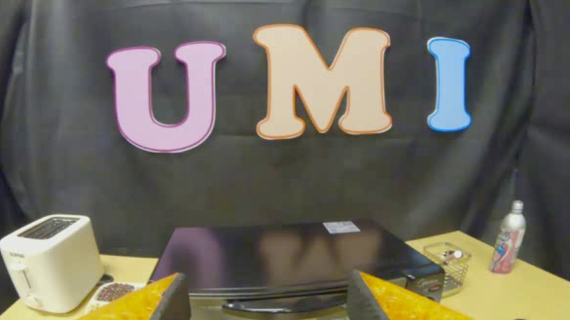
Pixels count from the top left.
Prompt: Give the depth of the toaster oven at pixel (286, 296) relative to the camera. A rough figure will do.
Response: approximately 0.30 m

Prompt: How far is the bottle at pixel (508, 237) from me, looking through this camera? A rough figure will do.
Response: approximately 0.56 m

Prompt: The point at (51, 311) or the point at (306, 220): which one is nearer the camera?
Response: the point at (51, 311)

